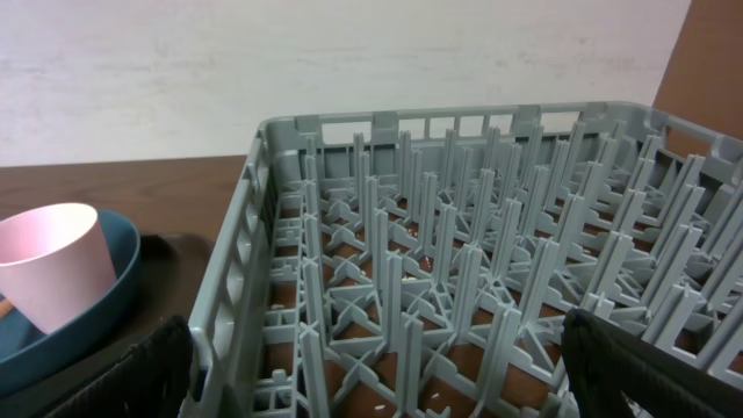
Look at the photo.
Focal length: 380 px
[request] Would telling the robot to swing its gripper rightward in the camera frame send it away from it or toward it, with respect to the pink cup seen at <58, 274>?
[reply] away from it
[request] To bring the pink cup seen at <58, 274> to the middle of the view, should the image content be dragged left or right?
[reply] right
